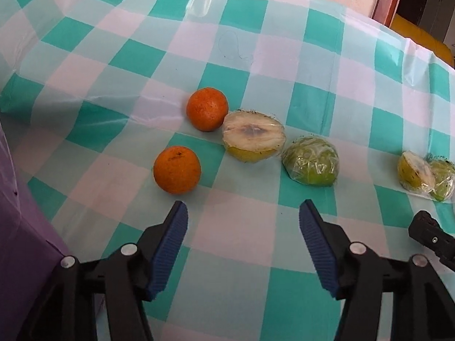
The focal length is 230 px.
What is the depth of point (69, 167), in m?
0.166
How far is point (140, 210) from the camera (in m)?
0.156
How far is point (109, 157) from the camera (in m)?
0.187
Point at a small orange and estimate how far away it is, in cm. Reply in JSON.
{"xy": [176, 166], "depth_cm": 15.5}
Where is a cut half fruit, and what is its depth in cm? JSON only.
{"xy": [254, 137], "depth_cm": 20.4}
